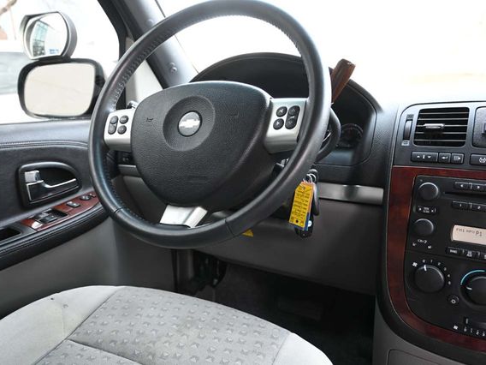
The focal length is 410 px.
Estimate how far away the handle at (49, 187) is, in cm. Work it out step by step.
Edges: (18, 189), (75, 172)
Actual size ≈ 12.0 cm
Apparent size = √((75 - 18)² + (189 - 172)²) = 59 px
Distance from the camera = focal length · actual size / apparent size = 410 · 12.0 / 59 = 83.4 cm
